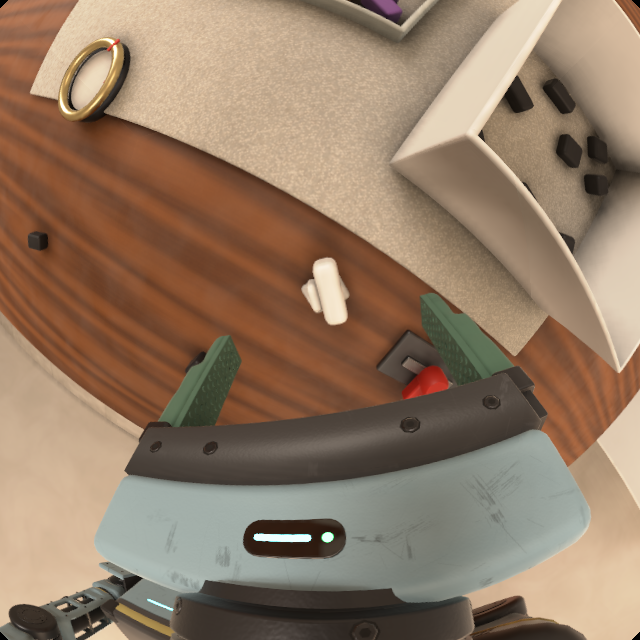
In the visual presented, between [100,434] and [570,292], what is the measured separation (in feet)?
7.449

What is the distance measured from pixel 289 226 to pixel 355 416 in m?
0.177

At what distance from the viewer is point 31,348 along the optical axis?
123.4 cm

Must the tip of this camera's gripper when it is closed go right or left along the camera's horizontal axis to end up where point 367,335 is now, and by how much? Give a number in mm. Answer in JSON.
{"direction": "right", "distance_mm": 41}

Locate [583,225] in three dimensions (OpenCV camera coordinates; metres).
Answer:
(0.282, -0.101, 0.177)

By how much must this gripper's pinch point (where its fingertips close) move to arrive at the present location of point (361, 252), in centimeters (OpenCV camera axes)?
(3.1, -6.1, 6.2)

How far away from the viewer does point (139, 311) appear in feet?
0.795

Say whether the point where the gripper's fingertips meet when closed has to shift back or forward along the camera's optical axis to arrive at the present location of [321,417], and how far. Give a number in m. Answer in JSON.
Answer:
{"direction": "back", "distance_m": 0.088}

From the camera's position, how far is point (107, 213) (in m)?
0.194

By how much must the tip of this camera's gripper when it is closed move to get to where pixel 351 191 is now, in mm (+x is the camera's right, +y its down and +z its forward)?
(21, -102, 32)

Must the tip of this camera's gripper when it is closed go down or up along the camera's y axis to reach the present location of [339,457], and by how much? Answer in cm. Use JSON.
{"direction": "down", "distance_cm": 2.3}

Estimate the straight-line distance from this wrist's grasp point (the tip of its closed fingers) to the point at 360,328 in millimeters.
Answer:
99

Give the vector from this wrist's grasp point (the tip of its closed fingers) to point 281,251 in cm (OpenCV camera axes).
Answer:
(-3.5, -6.2, 6.3)

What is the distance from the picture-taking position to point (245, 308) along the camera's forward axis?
0.784 ft

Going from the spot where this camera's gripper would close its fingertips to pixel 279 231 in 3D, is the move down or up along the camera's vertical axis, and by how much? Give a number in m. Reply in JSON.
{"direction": "up", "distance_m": 0.077}

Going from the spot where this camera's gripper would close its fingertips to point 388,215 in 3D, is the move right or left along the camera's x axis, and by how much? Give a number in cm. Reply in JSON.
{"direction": "right", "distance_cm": 5.0}

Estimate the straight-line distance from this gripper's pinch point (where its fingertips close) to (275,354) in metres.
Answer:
0.121

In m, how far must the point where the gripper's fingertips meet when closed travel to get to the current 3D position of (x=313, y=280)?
0.067

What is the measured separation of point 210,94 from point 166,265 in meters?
0.157

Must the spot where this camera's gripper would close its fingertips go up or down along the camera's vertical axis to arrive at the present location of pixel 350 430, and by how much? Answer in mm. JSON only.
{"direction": "down", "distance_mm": 19}
